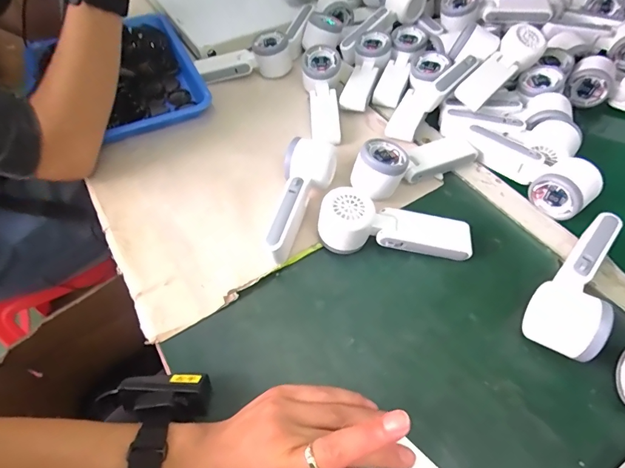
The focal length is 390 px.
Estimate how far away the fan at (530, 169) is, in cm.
49.5
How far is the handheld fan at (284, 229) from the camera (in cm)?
45.4
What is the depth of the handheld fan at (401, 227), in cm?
43.9
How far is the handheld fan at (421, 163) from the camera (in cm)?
48.6
